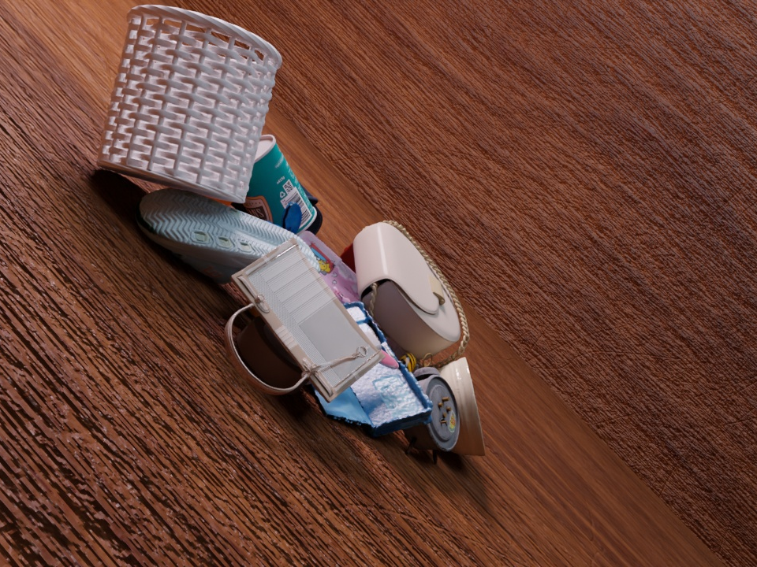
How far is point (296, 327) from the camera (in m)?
0.73
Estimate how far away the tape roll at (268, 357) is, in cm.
81.7
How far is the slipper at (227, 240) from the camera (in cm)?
89.8
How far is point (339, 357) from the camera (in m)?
0.89
